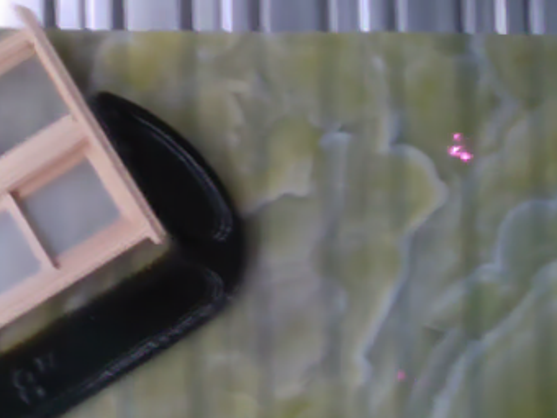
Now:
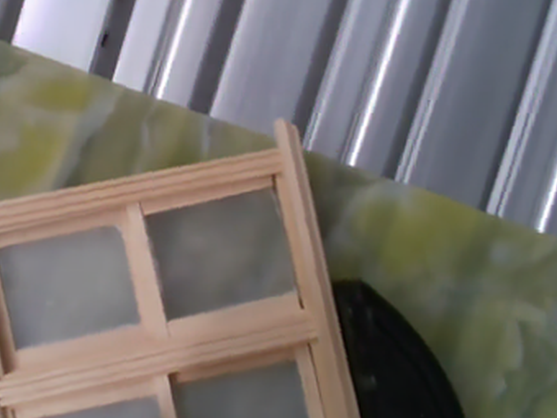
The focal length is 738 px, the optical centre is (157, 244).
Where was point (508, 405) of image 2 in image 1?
[245, 148]
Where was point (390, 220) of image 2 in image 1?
[127, 55]
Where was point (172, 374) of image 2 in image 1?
[13, 191]
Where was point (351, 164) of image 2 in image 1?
[91, 28]
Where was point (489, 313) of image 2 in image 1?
[211, 93]
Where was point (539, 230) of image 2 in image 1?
[227, 29]
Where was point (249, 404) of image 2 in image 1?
[70, 197]
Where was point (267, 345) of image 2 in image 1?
[61, 151]
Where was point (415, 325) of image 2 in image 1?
[166, 116]
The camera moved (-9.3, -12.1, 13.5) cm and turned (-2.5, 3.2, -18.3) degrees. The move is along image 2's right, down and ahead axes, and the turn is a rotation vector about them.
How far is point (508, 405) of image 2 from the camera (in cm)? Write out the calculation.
Same point in image 1: (245, 148)
Lens distortion: small
Corrected for the turn = (245, 148) rotated by (2.5, -3.2, 18.3) degrees = (235, 142)
Shift in x = 235 − 508 = -273 px
Pixels from centre = 235 − 157 = 78 px
Depth = (focal length × move right − pixels from centre × move ahead) ÷ shift = (738 × (-9.3) − 78 × 13.5) ÷ (-273) = (-6863.4 − 1053) ÷ (-273) = -7916.4 ÷ (-273) = 29.0 cm
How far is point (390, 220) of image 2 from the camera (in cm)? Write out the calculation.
Same point in image 1: (127, 55)
Lens distortion: small
Corrected for the turn = (127, 55) rotated by (2.5, -3.2, 18.3) degrees = (153, 14)
Shift in x = 153 − 390 = -237 px
Pixels from centre = 153 − 157 = -4 px
Depth = (focal length × move right − pixels from centre × move ahead) ÷ shift = (738 × (-9.3) − (-4) × 13.5) ÷ (-237) = (-6863.4 − (-54)) ÷ (-237) = -6809.4 ÷ (-237) = 28.7 cm
